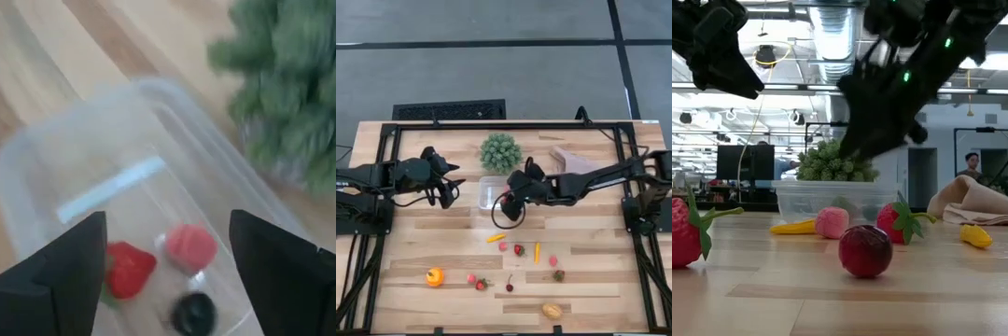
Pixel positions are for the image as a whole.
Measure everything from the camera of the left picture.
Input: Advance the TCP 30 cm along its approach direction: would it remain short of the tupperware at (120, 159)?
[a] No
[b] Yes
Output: a
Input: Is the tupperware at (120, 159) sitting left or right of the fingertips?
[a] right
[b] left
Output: b
